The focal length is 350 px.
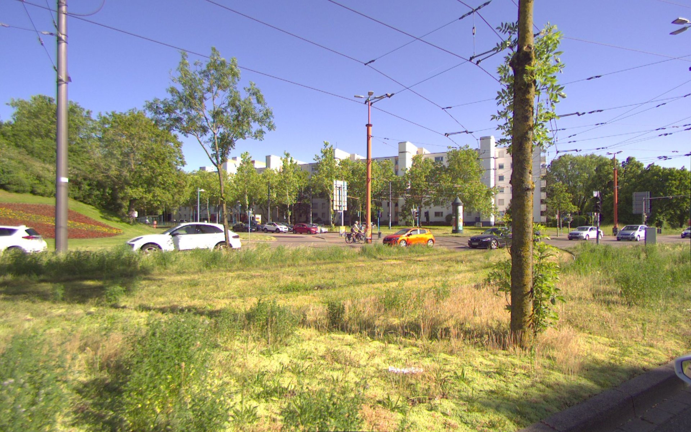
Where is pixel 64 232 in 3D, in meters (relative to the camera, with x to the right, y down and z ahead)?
(-9.11, 0.42, 11.37)

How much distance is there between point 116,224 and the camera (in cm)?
3256

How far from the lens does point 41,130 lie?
53049 mm

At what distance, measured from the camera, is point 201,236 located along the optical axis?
15251 mm

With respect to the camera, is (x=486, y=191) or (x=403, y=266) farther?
(x=486, y=191)

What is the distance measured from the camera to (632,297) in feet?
19.3

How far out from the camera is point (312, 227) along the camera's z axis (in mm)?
50359

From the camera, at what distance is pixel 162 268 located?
9.15m

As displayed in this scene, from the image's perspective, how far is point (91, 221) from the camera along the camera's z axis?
98.9 feet

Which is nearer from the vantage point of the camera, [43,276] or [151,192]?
[43,276]

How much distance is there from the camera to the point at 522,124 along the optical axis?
140 inches

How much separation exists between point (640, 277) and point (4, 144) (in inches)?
1857

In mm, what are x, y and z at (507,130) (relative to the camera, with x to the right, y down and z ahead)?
(1746, -933, 3886)

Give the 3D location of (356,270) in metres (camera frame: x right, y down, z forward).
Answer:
(0.21, 1.32, 9.38)

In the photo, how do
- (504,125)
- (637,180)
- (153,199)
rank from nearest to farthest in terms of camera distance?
(504,125)
(153,199)
(637,180)

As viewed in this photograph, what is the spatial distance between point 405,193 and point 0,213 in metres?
62.0

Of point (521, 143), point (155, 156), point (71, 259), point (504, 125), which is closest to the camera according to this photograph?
point (521, 143)

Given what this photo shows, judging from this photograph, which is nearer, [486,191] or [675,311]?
[675,311]

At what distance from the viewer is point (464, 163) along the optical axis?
66.2m

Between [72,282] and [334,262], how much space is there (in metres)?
6.61

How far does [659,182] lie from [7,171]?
321 ft

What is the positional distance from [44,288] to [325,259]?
7.62 meters

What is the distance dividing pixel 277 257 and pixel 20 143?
41.3 m
